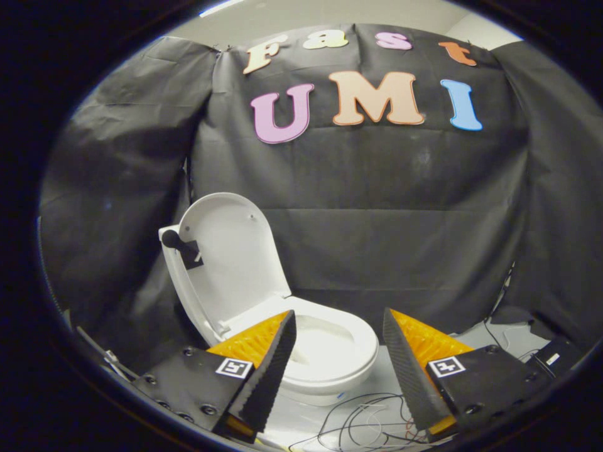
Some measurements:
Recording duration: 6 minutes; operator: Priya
Tell me the distance between the camera and the spot at pixel 179,245. 419 mm
Which one is deeper in the image, the point at 201,324 or the point at 467,290? The point at 467,290
Kindly provide the distance between the point at 361,287 and the point at 339,189. 471 mm
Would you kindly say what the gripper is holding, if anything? The gripper is not holding anything, as its jaws are open and empty.
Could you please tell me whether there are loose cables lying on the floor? Yes, there are.
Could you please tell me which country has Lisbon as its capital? Portugal
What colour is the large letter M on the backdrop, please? The large letter M is orange.
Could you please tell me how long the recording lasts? 6 minutes
